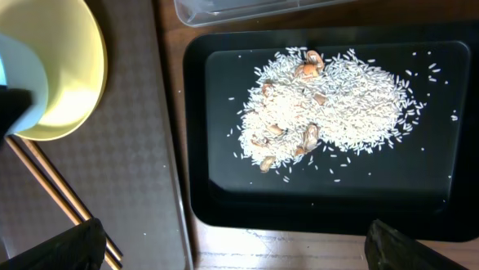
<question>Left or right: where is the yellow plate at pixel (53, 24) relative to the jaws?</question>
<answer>left</answer>
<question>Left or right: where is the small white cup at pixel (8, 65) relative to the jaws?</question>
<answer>left</answer>
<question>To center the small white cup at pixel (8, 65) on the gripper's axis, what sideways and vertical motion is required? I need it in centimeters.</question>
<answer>19.6 to the left, then 4.0 up</answer>
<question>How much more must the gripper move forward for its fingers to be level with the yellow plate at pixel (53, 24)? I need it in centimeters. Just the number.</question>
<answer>25.2</answer>
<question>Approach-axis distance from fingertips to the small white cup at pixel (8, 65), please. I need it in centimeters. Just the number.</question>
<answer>16.4</answer>
